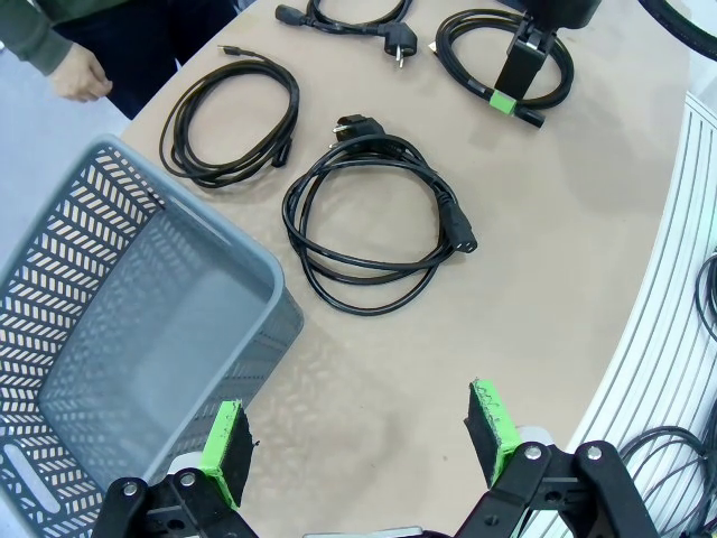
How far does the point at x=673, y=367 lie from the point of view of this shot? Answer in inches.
Approximately 18.4 inches.

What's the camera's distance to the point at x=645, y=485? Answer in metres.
0.428 metres, roughly.

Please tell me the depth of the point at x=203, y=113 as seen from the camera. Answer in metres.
The point at x=203, y=113 sits about 0.407 metres away.

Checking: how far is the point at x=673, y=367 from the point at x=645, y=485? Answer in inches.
Just about 7.0 inches.

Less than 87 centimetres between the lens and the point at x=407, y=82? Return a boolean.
True

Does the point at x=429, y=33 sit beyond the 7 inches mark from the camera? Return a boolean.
True

